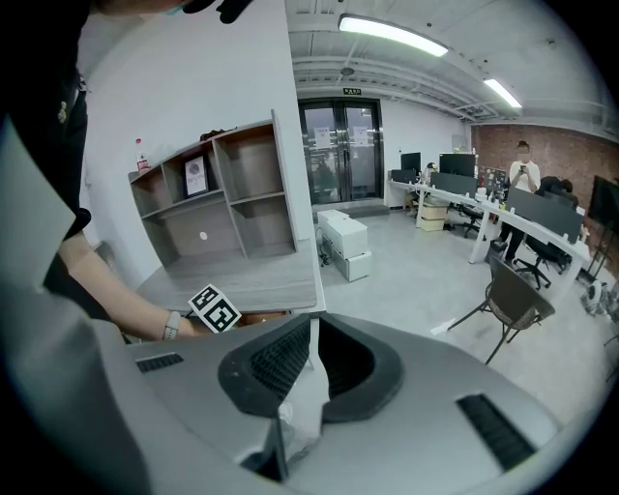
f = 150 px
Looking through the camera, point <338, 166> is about 3.1 meters away.
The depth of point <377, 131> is 2.8 meters.
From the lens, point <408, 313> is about 1.0 meters away.
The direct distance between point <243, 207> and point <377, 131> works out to 3.8 meters.
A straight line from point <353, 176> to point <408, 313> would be 3.1 meters long.
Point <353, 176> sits 3.3 meters from the camera.
